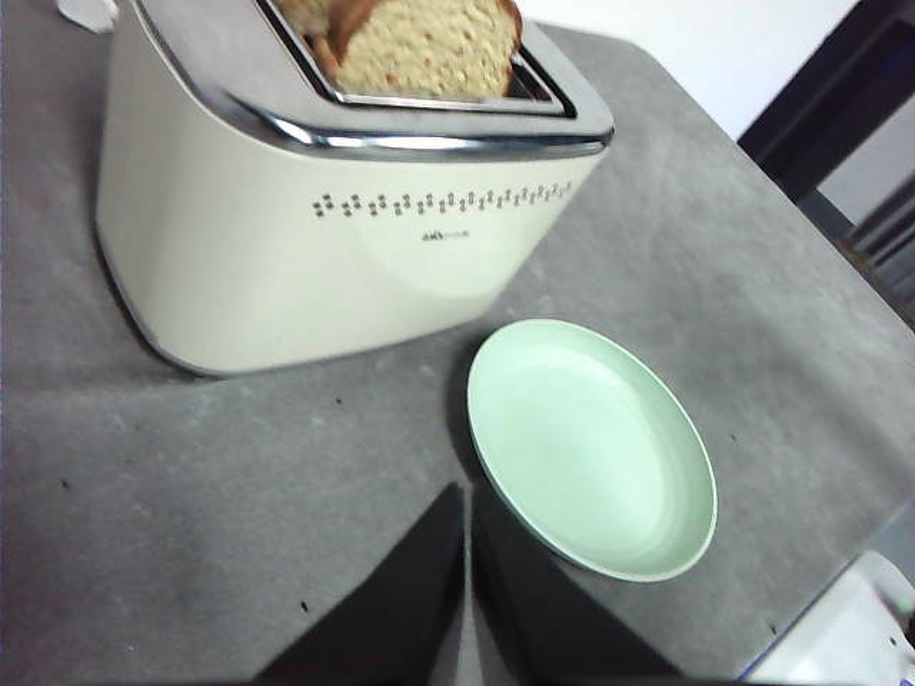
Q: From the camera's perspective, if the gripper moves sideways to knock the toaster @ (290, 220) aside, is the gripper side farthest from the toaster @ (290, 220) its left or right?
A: right
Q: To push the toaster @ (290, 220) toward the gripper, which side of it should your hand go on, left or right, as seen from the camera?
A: left
